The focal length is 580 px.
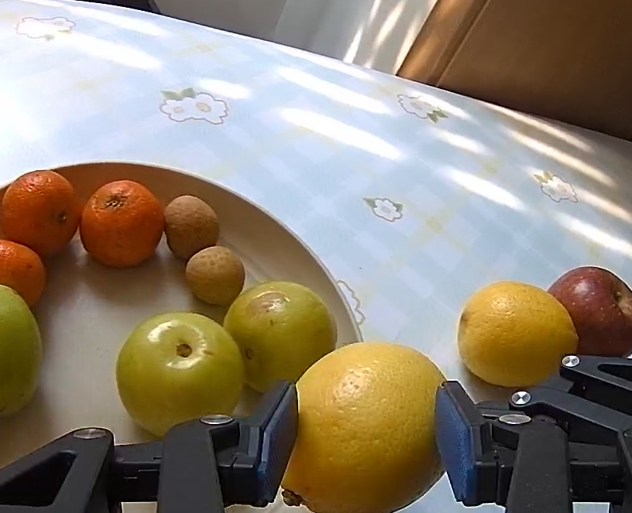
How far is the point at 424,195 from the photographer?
15.39 inches

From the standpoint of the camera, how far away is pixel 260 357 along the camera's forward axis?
0.221 metres

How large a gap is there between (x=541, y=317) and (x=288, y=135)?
0.203m

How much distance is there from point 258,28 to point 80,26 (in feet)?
2.657

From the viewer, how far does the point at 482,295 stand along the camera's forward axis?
28.6 cm

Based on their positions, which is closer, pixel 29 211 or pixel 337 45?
pixel 29 211

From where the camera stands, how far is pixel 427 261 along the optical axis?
0.346 metres

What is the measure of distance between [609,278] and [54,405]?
0.982 ft

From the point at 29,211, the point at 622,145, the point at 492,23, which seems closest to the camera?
the point at 29,211

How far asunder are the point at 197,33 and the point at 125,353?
0.312 meters

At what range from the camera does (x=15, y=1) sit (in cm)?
37.4

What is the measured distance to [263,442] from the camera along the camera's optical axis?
0.108 meters

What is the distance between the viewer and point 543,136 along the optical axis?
0.531m

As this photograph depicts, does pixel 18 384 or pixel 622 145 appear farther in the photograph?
pixel 622 145

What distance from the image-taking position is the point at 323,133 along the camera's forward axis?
39.3cm

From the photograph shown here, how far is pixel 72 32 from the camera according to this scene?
0.371m

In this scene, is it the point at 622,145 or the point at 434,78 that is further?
the point at 622,145

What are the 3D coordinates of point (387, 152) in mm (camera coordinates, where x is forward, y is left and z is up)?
(407, -51, 75)

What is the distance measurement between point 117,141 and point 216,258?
120mm

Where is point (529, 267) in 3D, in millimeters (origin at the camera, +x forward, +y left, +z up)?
(381, -147, -8)

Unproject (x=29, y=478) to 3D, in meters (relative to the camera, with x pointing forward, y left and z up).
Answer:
(0.079, 0.047, -0.035)

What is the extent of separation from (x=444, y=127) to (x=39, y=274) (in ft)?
1.146

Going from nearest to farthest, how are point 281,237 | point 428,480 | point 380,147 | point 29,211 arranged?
point 428,480 < point 29,211 < point 281,237 < point 380,147
